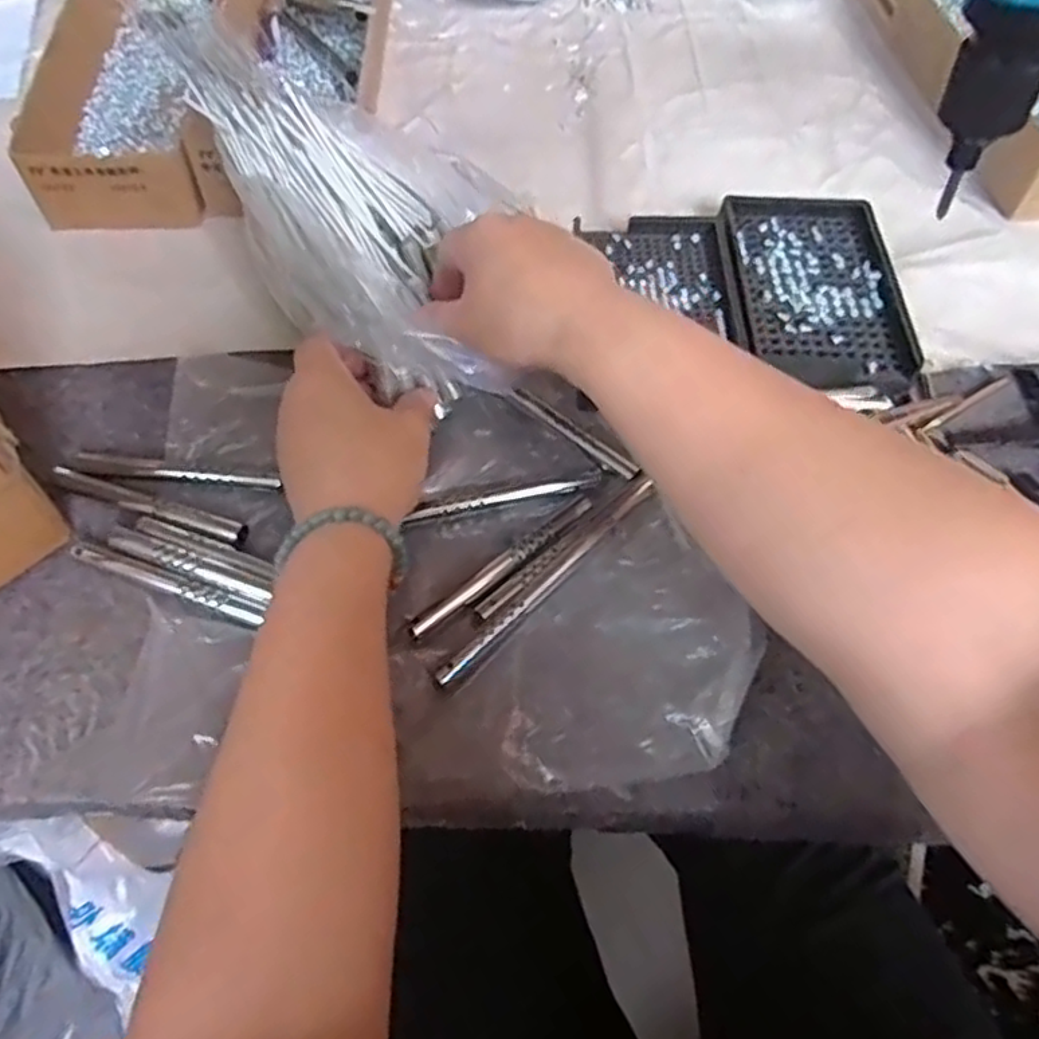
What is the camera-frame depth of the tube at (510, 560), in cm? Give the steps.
Edges: (409, 638), (591, 502)
Physical size parallel to the image plane ≈ 11.0 cm
Apparent size = √((591 - 409)² + (638 - 502)²) = 227 px
Focal length ≈ 810 px
Depth = focal length · physical size / apparent size = 810 · 11.0 / 227 = 39.3 cm
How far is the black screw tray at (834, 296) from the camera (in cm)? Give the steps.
Edges: (725, 200), (916, 383)
Physical size parallel to the image plane ≈ 15.1 cm
Apparent size = √((916 - 725)² + (383 - 200)²) = 265 px
Depth = focal length · physical size / apparent size = 810 · 15.1 / 265 = 46.2 cm
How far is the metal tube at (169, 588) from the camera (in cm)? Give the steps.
Edges: (73, 545), (262, 621)
Physical size parallel to the image plane ≈ 9.7 cm
Apparent size = √((262 - 73)² + (621 - 545)²) = 204 px
Depth = focal length · physical size / apparent size = 810 · 9.7 / 204 = 38.5 cm
